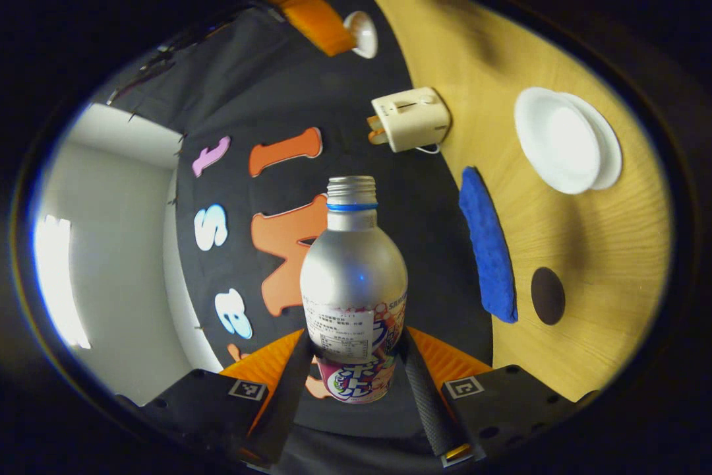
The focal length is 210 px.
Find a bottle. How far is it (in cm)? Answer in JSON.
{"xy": [353, 284], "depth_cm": 9.7}
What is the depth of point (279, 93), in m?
0.541
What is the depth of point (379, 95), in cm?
49.5
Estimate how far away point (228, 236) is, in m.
0.733
